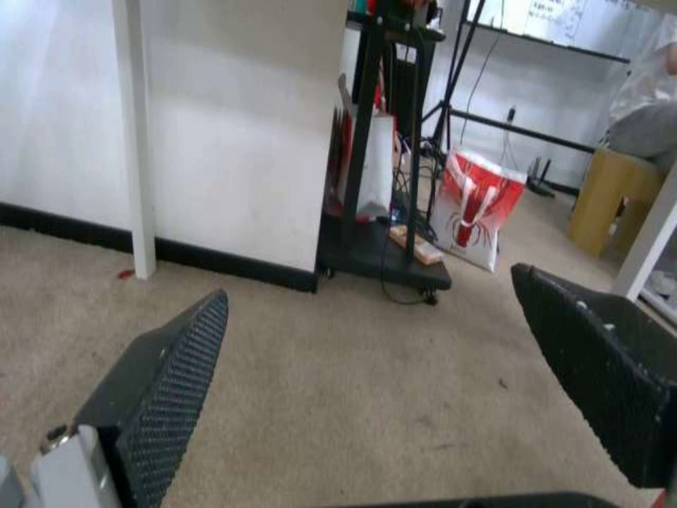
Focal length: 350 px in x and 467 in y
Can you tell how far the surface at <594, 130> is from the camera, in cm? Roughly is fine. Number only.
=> 277
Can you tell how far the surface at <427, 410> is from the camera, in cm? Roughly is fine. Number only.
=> 72
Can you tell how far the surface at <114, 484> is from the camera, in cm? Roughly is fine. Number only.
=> 7
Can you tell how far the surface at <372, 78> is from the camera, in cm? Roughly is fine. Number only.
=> 88
